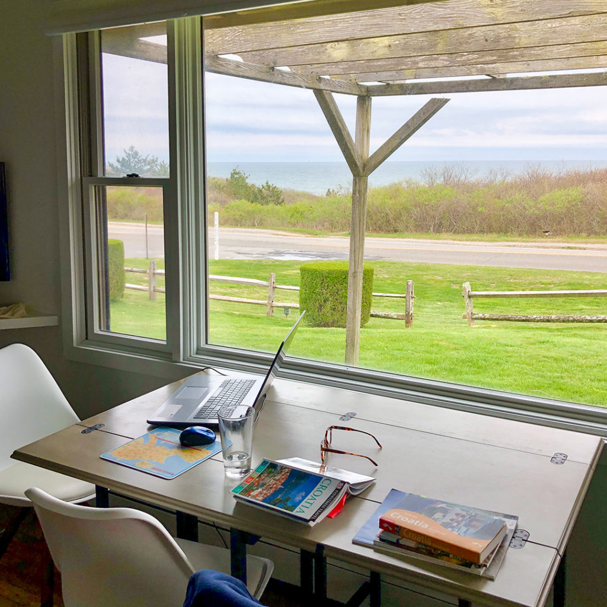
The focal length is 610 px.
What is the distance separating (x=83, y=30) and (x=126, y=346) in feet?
4.35

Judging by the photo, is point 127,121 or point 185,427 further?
point 127,121

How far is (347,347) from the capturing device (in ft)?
8.03

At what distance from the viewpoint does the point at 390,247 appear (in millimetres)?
2309

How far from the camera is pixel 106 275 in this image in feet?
9.09

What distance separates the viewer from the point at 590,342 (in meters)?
2.05

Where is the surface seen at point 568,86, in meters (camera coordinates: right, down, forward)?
(0.84, -0.69, 1.93)

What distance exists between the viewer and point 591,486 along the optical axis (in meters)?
1.80

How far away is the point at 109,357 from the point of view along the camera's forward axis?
267 centimetres

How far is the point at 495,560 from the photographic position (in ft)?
3.44

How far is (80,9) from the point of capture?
248 centimetres

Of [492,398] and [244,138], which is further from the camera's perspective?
[244,138]

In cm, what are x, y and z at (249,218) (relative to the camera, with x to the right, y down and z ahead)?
(-23, -36, 254)

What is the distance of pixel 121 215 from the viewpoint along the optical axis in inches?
105

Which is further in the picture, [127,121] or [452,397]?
[127,121]

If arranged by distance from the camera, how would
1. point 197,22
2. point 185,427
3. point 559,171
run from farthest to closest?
point 197,22 → point 559,171 → point 185,427

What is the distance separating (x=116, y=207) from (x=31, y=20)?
2.86 feet

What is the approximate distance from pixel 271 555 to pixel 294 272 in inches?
43.2

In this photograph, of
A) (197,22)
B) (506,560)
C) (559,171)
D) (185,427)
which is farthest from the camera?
(197,22)

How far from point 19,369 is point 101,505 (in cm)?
84

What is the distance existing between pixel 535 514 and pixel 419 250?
1.21m

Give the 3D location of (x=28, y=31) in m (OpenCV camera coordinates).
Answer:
(-1.19, -1.18, 2.64)

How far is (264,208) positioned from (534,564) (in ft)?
5.84
